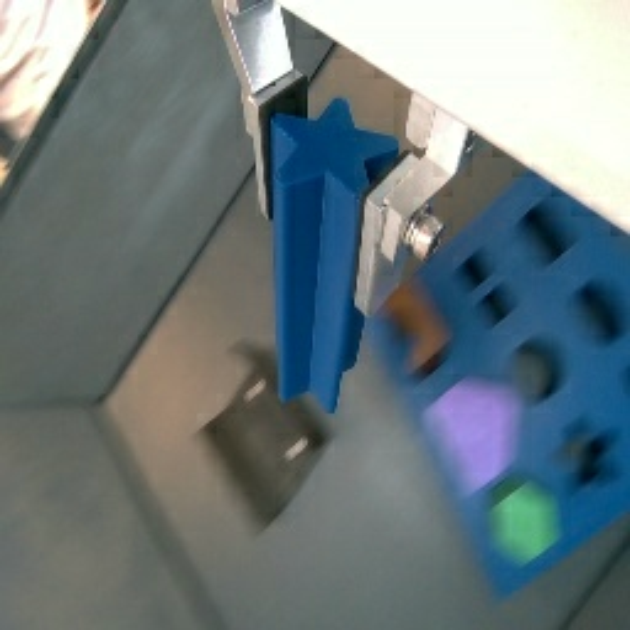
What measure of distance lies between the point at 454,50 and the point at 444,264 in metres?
0.34

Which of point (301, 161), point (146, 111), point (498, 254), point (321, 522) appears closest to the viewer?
point (301, 161)

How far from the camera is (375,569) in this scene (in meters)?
0.42

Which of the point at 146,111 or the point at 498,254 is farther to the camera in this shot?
the point at 146,111

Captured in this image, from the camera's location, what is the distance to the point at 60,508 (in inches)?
18.95

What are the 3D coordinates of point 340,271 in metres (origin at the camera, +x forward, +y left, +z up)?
(0.130, -0.011, 0.011)

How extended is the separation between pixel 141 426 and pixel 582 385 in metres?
0.52

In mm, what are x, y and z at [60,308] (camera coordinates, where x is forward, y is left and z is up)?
(514, 334, 6)

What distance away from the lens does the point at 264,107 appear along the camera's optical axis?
0.419 ft

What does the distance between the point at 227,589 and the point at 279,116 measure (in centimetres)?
46.2

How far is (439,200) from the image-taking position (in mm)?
451

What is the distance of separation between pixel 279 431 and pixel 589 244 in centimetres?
35.2

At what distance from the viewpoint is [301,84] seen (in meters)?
0.13

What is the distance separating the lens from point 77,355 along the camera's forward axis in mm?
535

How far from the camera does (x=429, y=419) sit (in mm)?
375

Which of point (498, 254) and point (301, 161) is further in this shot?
point (498, 254)

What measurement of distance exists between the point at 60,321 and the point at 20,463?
146mm

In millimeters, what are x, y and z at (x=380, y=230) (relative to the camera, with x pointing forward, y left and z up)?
(108, -20, 18)

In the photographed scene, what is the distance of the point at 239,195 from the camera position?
21.11 inches

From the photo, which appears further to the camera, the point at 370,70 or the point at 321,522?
the point at 370,70

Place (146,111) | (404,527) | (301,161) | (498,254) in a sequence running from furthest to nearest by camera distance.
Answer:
1. (146,111)
2. (404,527)
3. (498,254)
4. (301,161)

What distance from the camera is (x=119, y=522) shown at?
0.49m

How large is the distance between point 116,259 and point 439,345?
429 millimetres
